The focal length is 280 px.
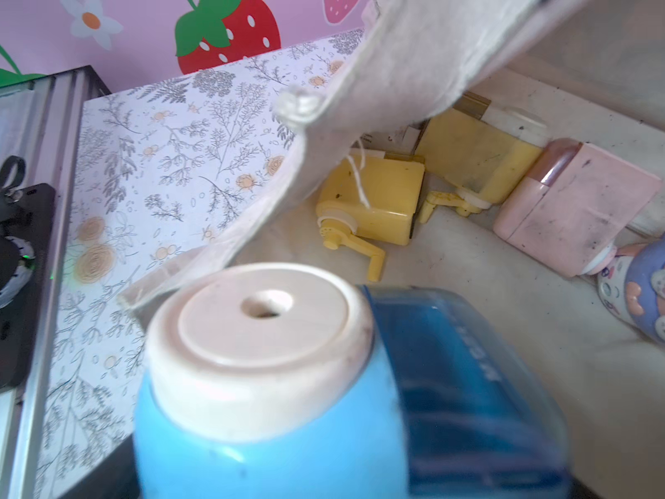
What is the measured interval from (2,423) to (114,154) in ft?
0.857

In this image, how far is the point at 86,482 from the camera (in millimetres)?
50

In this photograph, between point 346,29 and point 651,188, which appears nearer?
point 651,188

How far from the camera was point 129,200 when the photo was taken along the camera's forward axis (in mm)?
297

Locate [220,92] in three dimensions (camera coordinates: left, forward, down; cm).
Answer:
(15.1, 37.0, -19.8)

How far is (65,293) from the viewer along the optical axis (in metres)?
0.253

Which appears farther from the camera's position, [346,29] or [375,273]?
[346,29]

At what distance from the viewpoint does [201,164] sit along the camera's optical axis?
0.316 metres

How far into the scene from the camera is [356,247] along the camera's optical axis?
23.9cm

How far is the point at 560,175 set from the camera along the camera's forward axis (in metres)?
0.199

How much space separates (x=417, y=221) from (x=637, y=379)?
7.45 inches

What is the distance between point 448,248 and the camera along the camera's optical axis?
254 mm

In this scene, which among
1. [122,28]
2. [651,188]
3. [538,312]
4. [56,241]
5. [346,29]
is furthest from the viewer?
[346,29]

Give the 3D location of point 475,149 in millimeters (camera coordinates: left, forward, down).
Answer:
(-113, 223, -74)

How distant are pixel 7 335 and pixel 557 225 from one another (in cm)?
44.5

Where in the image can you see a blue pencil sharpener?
(276, 389)

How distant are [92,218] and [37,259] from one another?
0.186 ft

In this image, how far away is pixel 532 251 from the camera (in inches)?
8.67
